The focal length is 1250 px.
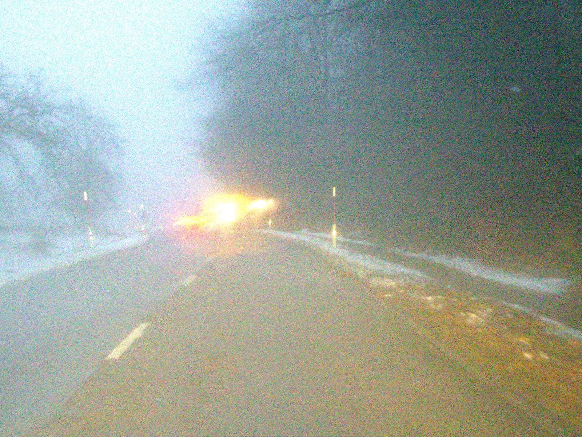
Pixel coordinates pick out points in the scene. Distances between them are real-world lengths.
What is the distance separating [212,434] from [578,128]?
18068 millimetres

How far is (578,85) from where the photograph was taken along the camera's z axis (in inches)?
1014

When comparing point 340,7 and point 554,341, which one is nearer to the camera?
point 554,341

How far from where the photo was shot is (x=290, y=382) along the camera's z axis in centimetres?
1109

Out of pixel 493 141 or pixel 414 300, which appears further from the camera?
pixel 493 141

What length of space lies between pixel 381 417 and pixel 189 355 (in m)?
3.87

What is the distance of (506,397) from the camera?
10.4m

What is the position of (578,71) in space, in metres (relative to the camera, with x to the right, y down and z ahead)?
(5.75, -2.91, 24.96)

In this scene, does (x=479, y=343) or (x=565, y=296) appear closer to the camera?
(x=479, y=343)

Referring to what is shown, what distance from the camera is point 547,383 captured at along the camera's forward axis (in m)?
11.2

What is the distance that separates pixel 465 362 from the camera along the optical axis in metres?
13.0

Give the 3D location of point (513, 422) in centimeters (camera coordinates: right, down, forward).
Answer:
(164, 149, 917)

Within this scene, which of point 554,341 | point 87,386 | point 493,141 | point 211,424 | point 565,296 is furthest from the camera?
point 493,141

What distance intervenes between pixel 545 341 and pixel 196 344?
3.85 m

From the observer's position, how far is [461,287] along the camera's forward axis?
23.6 meters

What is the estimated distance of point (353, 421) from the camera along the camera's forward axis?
30.0ft

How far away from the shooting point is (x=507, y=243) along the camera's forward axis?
113 ft

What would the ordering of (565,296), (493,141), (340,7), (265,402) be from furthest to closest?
(493,141) > (340,7) > (565,296) > (265,402)

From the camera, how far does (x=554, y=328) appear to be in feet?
49.9

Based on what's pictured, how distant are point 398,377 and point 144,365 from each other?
8.11 feet

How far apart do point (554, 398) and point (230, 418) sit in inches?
108

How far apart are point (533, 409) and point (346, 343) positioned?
4.45 metres

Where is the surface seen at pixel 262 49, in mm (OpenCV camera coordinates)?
(-905, -5370, 39845)
